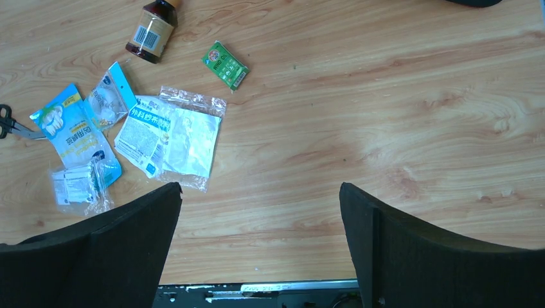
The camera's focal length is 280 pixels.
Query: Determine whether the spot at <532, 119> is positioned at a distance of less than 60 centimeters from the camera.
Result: yes
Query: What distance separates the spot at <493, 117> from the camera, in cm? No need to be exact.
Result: 30 centimeters
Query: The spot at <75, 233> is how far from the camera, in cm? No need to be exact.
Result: 8 centimeters
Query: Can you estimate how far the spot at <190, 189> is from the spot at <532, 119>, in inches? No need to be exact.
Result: 17 inches
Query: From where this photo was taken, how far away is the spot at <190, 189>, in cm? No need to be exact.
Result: 40 centimeters
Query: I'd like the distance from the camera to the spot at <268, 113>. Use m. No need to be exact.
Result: 0.37 meters
